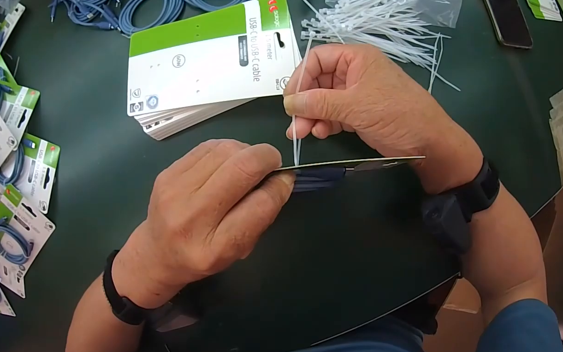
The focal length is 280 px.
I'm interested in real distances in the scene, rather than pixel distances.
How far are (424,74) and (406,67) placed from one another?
24 mm

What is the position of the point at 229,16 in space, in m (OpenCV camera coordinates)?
(-0.053, -0.163, 0.256)

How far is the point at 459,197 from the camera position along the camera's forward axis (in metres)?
0.210

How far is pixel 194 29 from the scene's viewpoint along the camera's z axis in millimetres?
258

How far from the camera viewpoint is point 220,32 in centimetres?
25.6

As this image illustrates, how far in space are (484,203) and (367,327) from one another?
246 millimetres

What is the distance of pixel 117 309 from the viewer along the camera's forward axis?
20.7cm

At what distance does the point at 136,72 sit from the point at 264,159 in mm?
203

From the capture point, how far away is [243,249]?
0.517ft

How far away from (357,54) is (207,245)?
0.578 ft

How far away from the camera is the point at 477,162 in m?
0.192

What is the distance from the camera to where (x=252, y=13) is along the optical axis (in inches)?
9.97

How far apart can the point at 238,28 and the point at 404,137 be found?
0.191m

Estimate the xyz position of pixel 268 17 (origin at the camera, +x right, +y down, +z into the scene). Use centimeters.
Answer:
(-1.3, -15.8, 25.2)

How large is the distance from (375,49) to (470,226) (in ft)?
0.568

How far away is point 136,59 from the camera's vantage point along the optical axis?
0.857 ft

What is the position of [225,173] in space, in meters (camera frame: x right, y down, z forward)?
(-0.031, -0.001, 0.155)

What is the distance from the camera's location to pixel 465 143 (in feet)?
0.612
